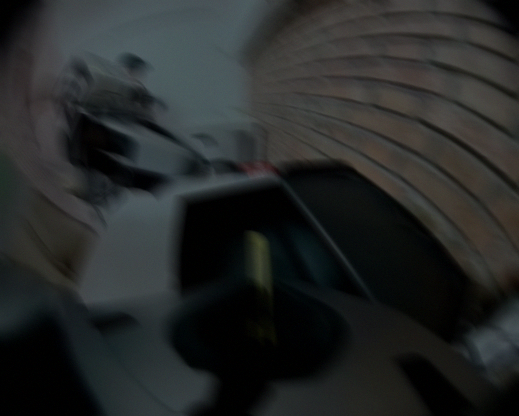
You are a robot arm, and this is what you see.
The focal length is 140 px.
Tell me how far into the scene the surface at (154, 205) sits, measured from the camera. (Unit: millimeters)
240mm.
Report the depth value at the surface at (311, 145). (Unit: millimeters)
474mm.
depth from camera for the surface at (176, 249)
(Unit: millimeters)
99mm.
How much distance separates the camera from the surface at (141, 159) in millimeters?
86mm.
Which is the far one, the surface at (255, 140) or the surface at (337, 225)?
The surface at (255, 140).
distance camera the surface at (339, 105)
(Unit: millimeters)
304mm.
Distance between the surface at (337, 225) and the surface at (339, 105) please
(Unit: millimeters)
398mm.
